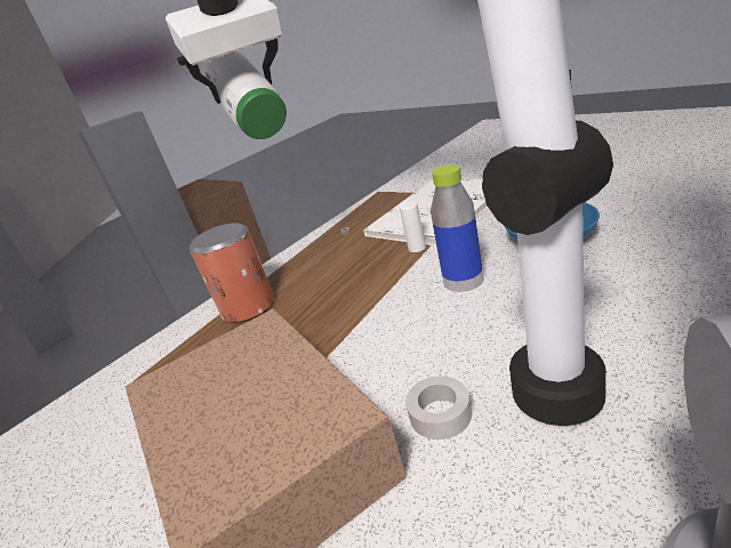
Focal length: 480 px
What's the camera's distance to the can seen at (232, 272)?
Approx. 57.1 cm.
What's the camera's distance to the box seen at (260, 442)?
Approx. 33.0 cm.
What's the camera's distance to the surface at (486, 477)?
Approx. 34.2 cm.
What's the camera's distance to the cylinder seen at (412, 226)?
Approx. 63.9 cm.
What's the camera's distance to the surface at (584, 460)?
Approx. 33.5 cm.
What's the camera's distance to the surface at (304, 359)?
Approx. 40.1 cm.
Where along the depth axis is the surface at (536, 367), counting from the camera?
Approx. 36.3 cm.
